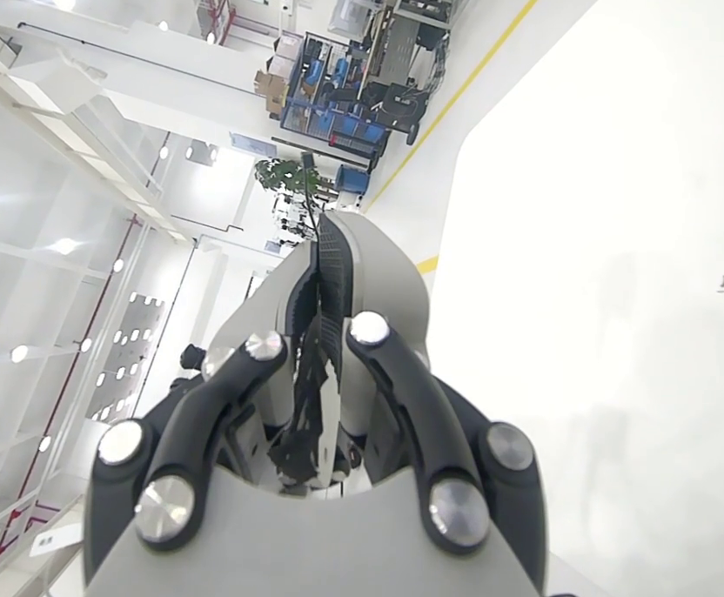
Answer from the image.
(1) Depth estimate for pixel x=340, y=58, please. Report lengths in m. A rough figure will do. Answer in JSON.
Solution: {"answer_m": 4.2}
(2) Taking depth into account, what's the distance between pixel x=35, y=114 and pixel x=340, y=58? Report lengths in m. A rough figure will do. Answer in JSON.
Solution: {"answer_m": 4.0}
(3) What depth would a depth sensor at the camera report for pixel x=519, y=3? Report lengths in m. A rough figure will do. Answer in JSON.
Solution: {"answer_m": 2.3}
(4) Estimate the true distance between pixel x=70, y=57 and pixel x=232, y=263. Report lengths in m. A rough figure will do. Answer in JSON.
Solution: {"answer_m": 4.3}
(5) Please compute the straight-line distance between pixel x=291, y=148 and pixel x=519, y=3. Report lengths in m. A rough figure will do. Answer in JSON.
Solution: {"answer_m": 3.5}
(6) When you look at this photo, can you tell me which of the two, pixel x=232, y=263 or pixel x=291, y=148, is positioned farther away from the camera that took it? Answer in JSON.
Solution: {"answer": "pixel x=232, y=263"}
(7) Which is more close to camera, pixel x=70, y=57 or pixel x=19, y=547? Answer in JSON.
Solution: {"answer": "pixel x=70, y=57"}
